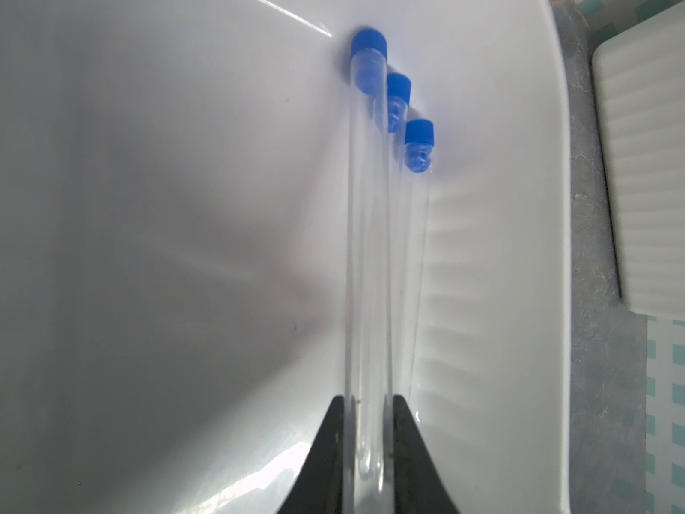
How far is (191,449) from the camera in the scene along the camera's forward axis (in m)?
0.093

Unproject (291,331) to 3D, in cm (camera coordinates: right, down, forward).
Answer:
(-1.9, 2.6, 11.1)

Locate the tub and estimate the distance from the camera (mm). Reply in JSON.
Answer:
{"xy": [505, 222], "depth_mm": 121}

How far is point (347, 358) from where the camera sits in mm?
123

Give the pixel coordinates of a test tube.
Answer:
(365,267)

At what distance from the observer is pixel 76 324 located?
0.078 m

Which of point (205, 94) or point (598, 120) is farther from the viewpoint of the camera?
point (598, 120)

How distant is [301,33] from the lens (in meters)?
0.105

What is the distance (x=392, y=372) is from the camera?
13.7 cm

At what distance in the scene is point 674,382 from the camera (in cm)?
44.0

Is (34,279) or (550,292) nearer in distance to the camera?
(34,279)

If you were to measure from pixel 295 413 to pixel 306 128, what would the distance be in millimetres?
102

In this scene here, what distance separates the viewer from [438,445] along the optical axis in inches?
5.47

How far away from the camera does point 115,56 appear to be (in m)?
0.078

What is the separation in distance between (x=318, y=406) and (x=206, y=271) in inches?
2.60

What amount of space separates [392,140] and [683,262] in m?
0.387

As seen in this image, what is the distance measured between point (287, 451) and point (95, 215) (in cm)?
9.5

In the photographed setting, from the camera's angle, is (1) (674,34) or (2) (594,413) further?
(2) (594,413)

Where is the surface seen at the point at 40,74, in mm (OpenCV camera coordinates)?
(-71, -40, 72)
